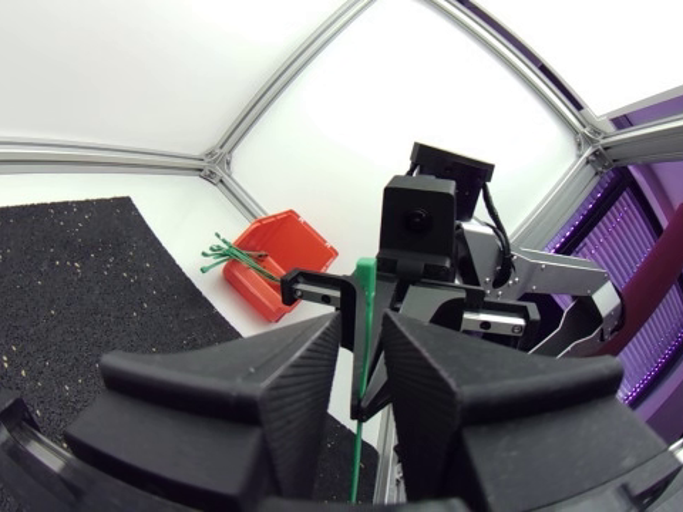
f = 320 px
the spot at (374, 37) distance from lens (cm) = 68.6
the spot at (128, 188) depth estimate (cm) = 49.8
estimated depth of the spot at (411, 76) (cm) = 69.1
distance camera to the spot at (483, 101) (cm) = 67.0
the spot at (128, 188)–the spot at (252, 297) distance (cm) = 31.5
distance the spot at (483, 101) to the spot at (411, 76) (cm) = 18.8
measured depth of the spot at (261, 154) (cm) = 80.5
